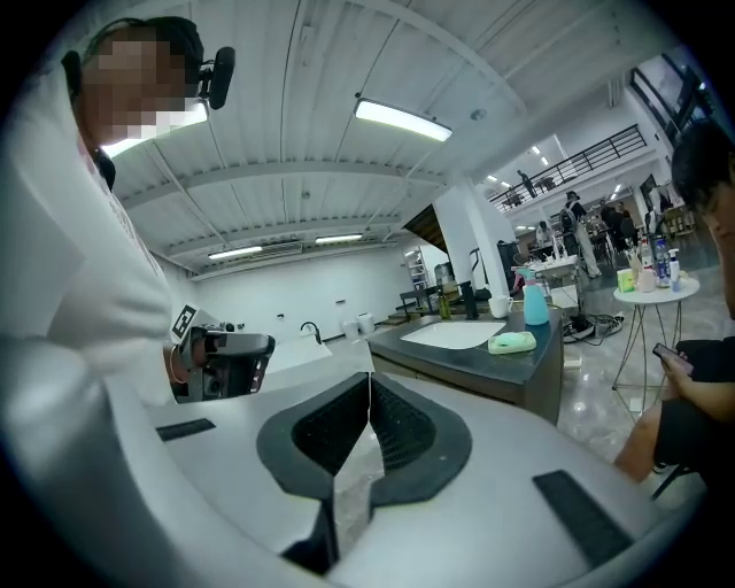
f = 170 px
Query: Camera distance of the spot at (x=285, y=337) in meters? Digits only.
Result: 4.39
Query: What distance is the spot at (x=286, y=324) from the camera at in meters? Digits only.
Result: 4.44
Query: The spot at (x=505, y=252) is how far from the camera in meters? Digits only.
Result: 2.73
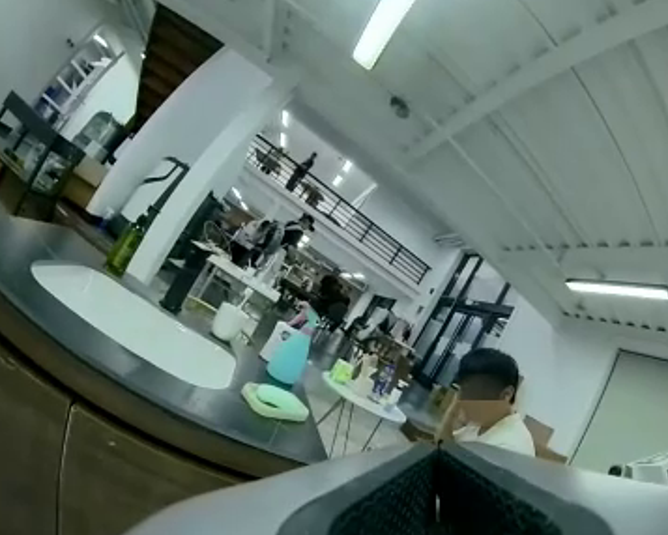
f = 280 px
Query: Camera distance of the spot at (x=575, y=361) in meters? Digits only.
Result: 3.04
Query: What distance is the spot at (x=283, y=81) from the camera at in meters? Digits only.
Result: 2.82
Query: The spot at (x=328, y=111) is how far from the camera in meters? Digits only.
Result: 2.95
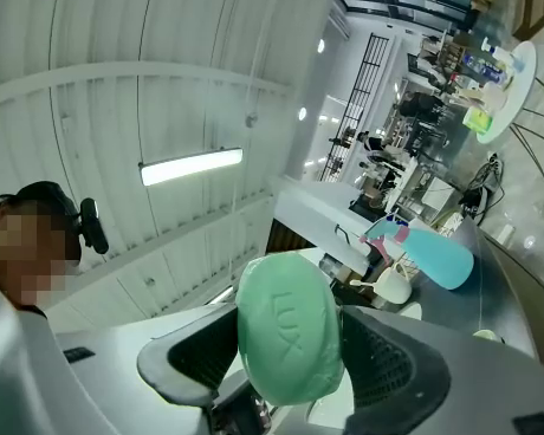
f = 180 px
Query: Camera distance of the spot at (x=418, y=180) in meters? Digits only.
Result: 1.64
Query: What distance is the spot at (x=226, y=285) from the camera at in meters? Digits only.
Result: 3.92
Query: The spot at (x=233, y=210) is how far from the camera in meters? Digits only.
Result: 2.77
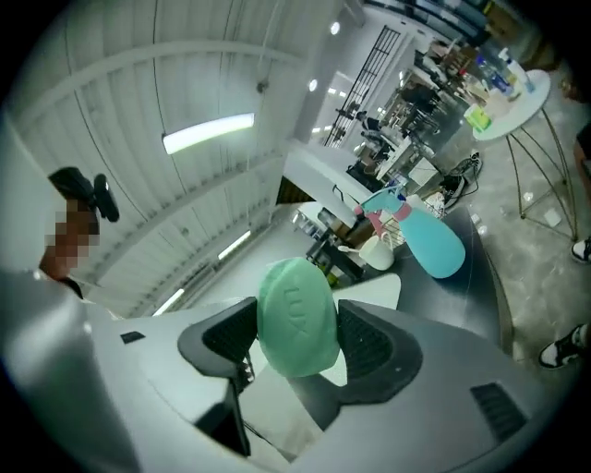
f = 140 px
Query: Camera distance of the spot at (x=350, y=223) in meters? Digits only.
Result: 3.14
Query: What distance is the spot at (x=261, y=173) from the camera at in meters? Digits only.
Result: 3.10
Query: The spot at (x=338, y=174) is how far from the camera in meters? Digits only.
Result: 2.33
